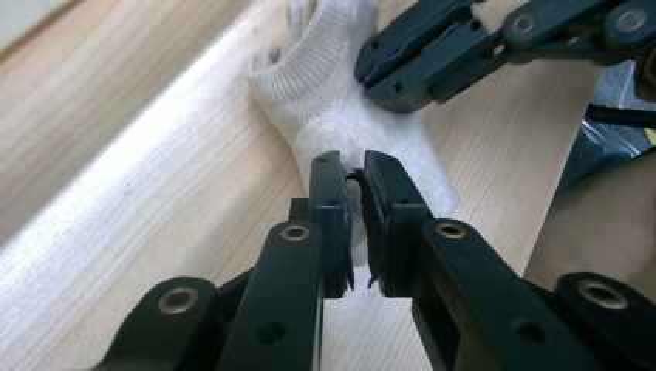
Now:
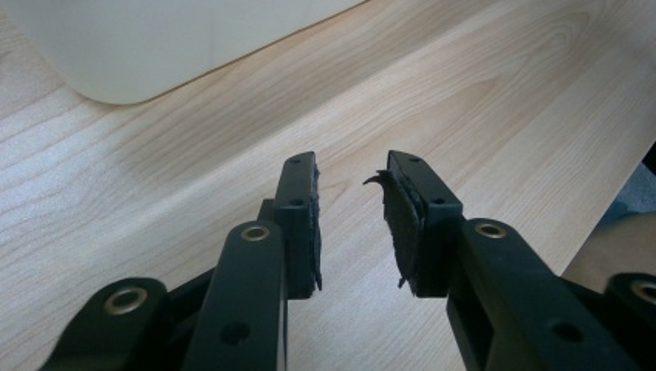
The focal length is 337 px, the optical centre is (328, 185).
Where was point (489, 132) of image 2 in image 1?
hidden
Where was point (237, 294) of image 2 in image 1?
on the gripper
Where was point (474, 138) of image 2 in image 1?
hidden
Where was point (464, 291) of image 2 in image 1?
on the gripper
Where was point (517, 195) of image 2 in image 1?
hidden
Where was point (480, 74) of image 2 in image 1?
hidden
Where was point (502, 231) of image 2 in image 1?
on the gripper
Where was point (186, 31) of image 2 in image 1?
out of view
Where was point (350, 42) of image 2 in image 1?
[45, 103]
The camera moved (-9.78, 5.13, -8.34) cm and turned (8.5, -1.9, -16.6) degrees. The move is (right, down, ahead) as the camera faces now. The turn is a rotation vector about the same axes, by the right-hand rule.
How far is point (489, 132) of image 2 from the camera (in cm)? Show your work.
Match in image 1: hidden, so can't triangulate
Depth by eye ≈ 22.2 cm
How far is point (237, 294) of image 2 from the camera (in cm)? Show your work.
Match in image 1: it moves with the camera, so can't triangulate
Depth by eye ≈ 5.9 cm
